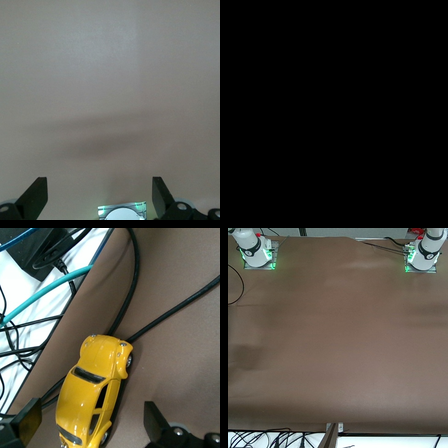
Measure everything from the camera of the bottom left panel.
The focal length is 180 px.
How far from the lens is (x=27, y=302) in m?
0.22

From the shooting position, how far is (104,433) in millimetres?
146

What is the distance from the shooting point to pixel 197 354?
144 mm

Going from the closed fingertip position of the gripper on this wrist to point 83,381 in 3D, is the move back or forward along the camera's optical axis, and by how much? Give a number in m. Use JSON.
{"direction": "back", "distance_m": 0.023}

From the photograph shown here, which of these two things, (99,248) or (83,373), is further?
(99,248)

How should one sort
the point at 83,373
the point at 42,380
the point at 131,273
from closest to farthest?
the point at 83,373, the point at 131,273, the point at 42,380

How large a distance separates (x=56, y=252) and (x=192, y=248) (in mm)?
173

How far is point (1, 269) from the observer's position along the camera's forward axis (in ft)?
1.12

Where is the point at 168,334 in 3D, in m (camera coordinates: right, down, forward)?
(0.052, -0.003, 0.159)

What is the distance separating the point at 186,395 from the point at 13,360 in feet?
0.76

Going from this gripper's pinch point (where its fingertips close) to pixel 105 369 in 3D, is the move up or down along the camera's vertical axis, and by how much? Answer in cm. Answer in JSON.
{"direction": "up", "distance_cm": 3.4}

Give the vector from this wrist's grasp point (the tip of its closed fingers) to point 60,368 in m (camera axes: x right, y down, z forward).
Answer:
(-0.044, -0.025, 0.041)

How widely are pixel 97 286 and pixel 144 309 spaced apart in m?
0.07

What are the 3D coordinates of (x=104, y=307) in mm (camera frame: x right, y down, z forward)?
(-6, -33, 196)

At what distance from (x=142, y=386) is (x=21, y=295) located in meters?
0.25

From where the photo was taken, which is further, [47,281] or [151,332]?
[47,281]

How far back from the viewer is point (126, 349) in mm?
150

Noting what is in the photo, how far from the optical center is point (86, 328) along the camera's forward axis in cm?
20.1

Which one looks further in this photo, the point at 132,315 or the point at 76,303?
the point at 76,303

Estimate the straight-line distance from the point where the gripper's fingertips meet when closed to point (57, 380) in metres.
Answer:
0.06

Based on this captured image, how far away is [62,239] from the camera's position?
24.2cm

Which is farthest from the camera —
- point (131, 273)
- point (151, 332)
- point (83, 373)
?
point (131, 273)

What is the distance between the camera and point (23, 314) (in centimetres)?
27.3

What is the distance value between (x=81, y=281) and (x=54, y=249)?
0.06 meters

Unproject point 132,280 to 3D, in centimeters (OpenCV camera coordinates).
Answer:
(2.4, -6.1, 18.9)

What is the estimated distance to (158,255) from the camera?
182 mm

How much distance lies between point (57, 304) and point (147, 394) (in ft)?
0.56
